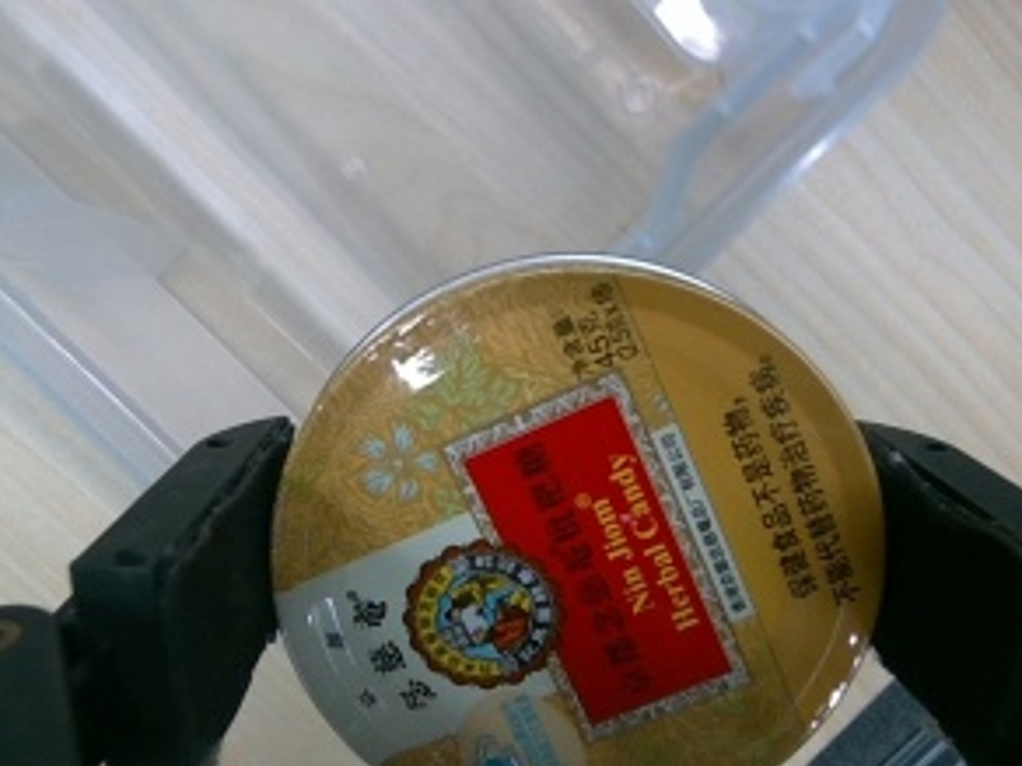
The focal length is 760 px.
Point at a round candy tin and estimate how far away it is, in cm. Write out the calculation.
Pixel: (579, 512)
Opposite edges: (274, 547), (880, 547)
Apparent size = 880 - 274 = 606 px
Actual size: about 6.0 cm
Depth = focal length * actual size / apparent size = 760 * 6.0 / 606 = 7.5 cm
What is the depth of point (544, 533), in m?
0.074
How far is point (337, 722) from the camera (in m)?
0.079
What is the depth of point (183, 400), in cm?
24.2
